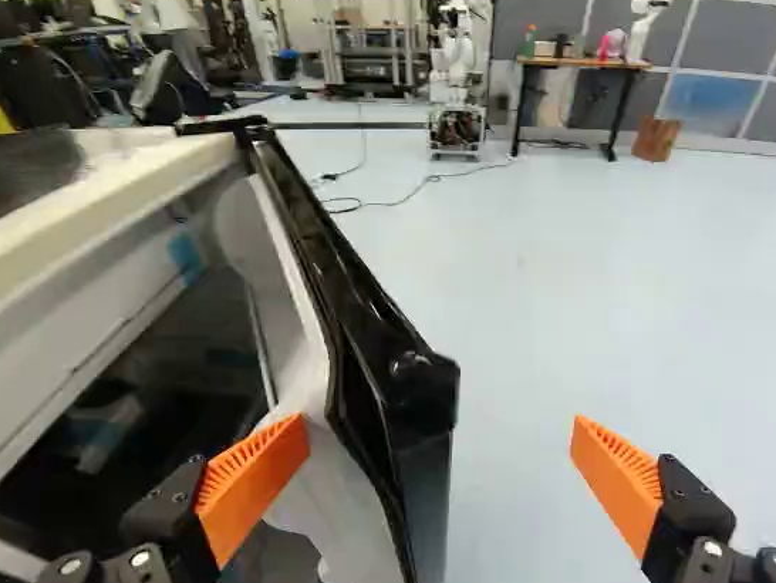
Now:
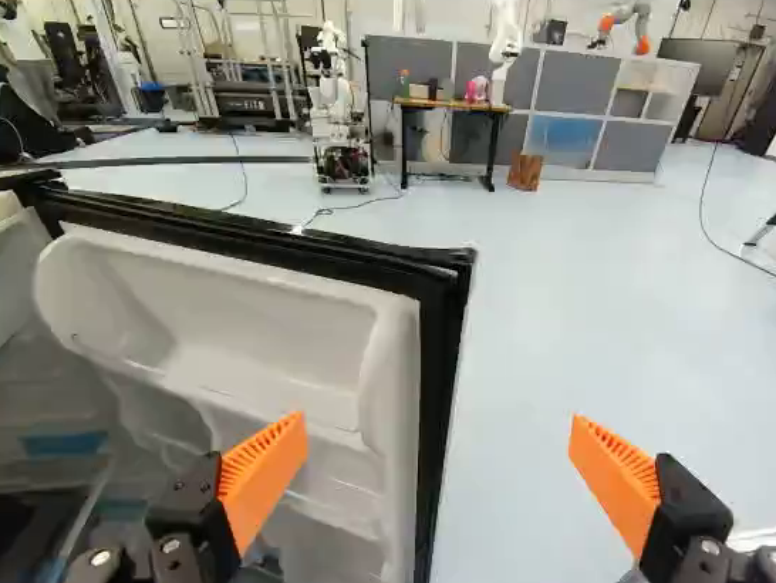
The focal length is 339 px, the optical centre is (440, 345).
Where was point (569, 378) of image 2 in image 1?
[683, 375]
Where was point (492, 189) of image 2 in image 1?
[613, 159]
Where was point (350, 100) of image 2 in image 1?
[471, 60]
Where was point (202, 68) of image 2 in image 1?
[331, 35]
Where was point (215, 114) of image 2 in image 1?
[340, 81]
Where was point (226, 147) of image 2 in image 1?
[349, 113]
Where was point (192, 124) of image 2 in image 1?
[319, 91]
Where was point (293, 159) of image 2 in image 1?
[408, 125]
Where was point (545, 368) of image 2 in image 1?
[655, 360]
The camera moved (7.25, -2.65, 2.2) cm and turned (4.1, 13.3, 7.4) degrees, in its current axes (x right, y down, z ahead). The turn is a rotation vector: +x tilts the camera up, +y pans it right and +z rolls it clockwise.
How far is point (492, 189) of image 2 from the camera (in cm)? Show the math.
Match in image 1: (613, 159)
Lens distortion: small
Corrected for the turn = (613, 159) rotated by (-4.1, -13.3, -7.4) degrees = (498, 188)
Disparity in x = 498 - 492 = 6 px, too small to triangulate
Depth by eye ≈ 340.6 cm
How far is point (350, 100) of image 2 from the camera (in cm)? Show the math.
Match in image 1: (471, 60)
Lens distortion: small
Corrected for the turn = (471, 60) rotated by (-4.1, -13.3, -7.4) degrees = (358, 98)
Disparity in x = 358 - 350 = 8 px, too small to triangulate
Depth by eye ≈ 264.3 cm
